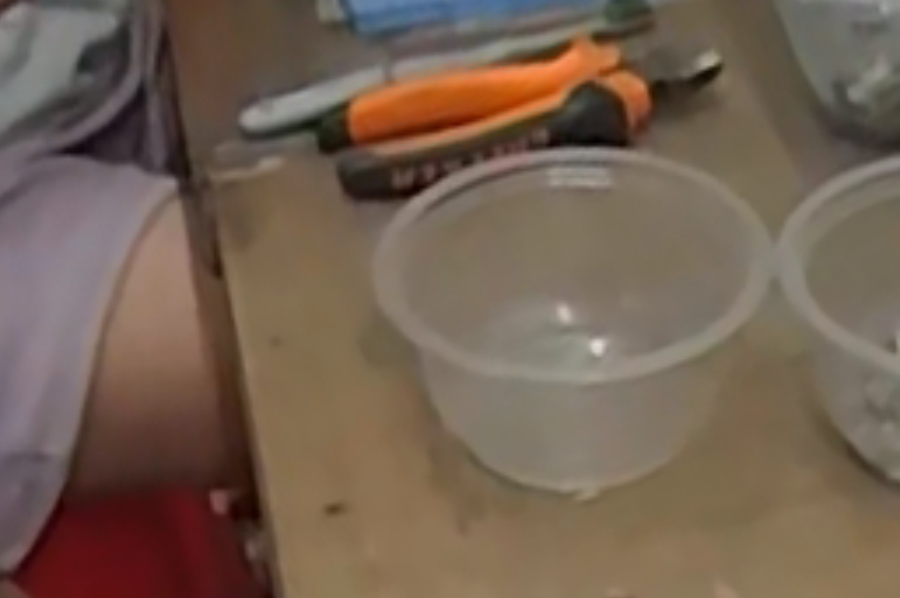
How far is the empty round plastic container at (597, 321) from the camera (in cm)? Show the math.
Edges: (373, 284), (771, 284)
Real size ~ 12.2 cm
Apparent size = 771 - 373 = 398 px
Focal length ~ 1990 px
Distance from the camera = focal length * real size / apparent size = 1990 * 12.2 / 398 = 61.0 cm
